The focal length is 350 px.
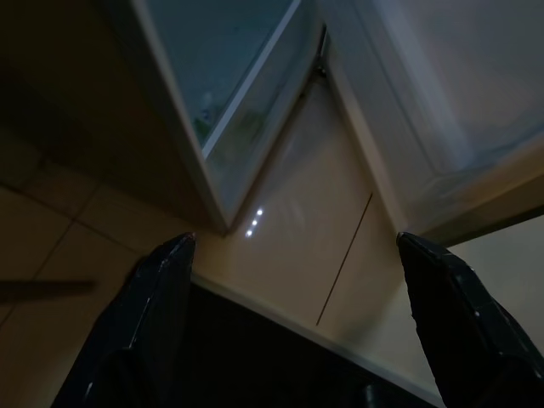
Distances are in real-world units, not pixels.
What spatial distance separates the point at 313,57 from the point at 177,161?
54.3cm

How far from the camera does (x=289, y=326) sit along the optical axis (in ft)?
2.310

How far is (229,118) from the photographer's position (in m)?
0.517

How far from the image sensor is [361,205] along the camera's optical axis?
2.537 ft

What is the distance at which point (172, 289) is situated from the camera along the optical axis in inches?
3.39

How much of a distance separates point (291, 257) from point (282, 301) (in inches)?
3.62

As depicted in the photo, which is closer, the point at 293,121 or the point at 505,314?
the point at 505,314

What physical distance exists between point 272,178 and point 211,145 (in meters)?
0.290

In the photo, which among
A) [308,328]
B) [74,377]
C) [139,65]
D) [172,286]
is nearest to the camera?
[74,377]

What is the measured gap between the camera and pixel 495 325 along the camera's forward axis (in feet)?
0.224

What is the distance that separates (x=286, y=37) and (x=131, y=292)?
606 millimetres

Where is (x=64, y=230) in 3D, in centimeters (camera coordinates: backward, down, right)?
(-79.9, 6.4, -49.1)

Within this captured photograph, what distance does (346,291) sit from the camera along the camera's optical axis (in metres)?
0.732

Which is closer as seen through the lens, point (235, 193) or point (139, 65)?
point (139, 65)

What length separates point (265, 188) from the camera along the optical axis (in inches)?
30.31

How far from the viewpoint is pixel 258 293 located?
0.717m

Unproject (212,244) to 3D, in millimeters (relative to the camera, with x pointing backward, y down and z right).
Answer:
(-735, 87, -134)

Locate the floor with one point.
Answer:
(289, 230)
